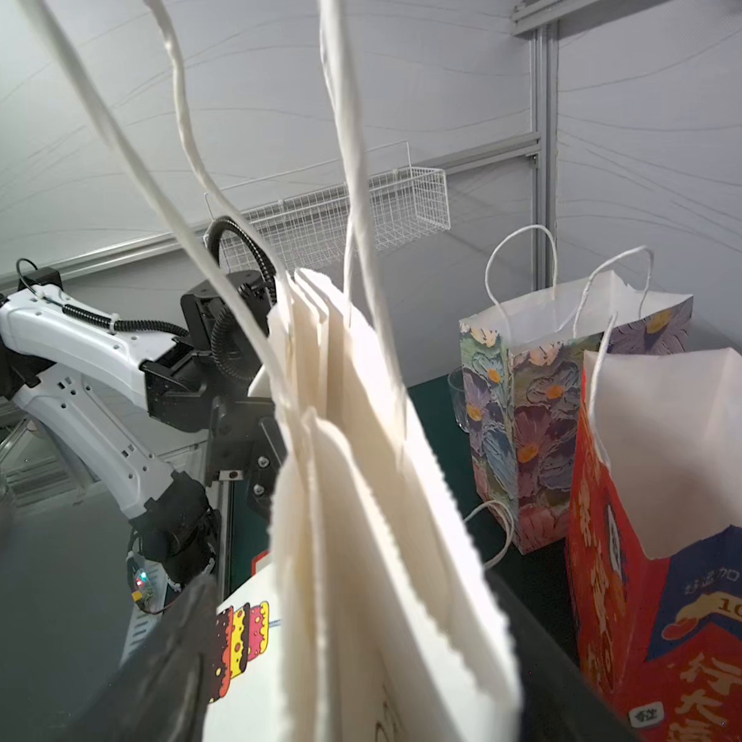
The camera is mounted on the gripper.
How much further along its pointing direction must the tool tip go to reach the level of the bag at (x=734, y=575), in cm? Use a full sentence.

Along where the gripper points, the separation between its tips and the bag at (x=734, y=575) is 9.9 cm.

need to line the fingers up with the bag at (x=734, y=575), which way, left or right? Use a full sentence.

Compared with the jaws, the bag at (x=734, y=575) is off to the right.

